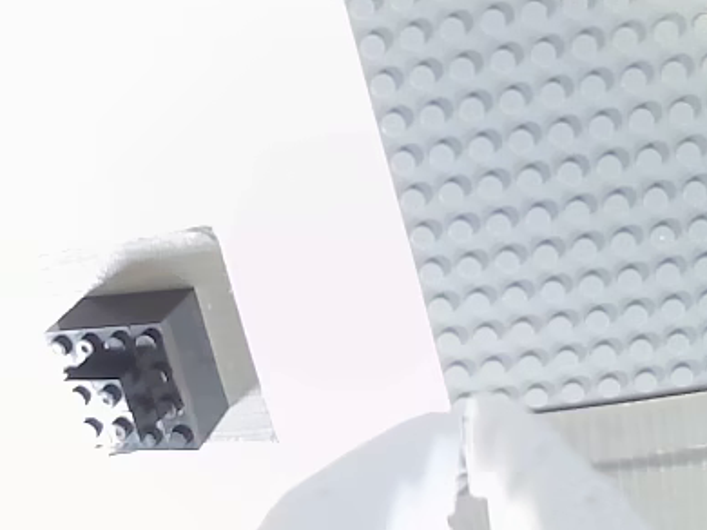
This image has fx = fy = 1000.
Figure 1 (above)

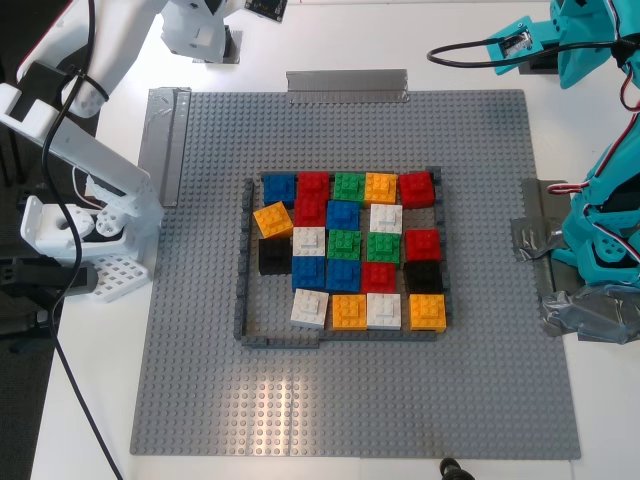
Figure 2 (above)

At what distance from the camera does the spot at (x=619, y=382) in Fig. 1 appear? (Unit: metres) 0.208 metres
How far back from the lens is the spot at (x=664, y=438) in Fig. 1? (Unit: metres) 0.211 metres
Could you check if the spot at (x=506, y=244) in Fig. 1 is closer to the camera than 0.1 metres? no
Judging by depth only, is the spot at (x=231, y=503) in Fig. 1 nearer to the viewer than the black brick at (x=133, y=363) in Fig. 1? no
